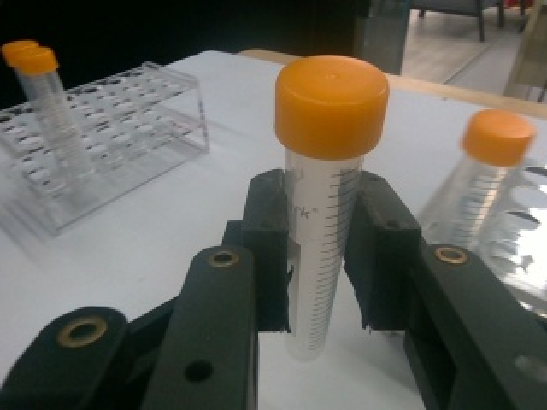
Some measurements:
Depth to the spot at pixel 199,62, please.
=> It's roughly 58.8 centimeters from the lens.
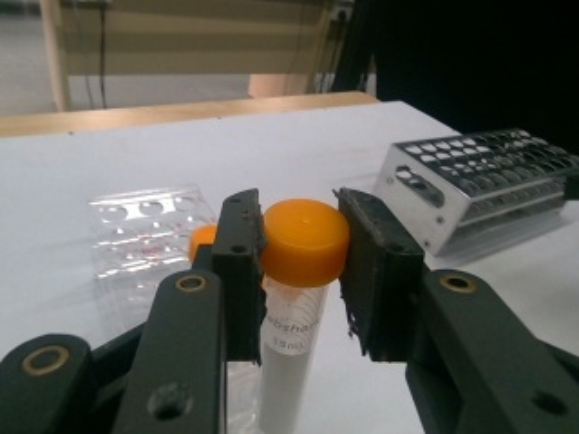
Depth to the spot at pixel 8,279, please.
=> It's roughly 27.2 centimeters from the lens.
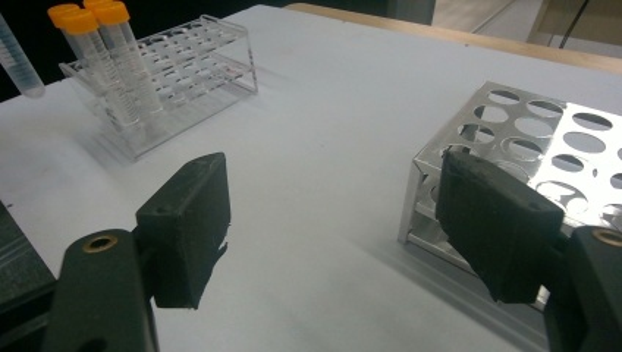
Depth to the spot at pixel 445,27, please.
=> It's roughly 230.2 centimeters from the lens.
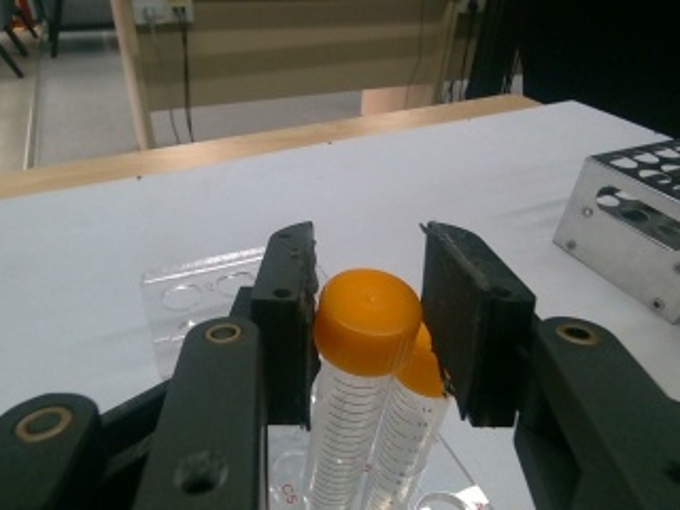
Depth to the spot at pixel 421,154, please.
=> It's roughly 49.2 centimeters from the lens.
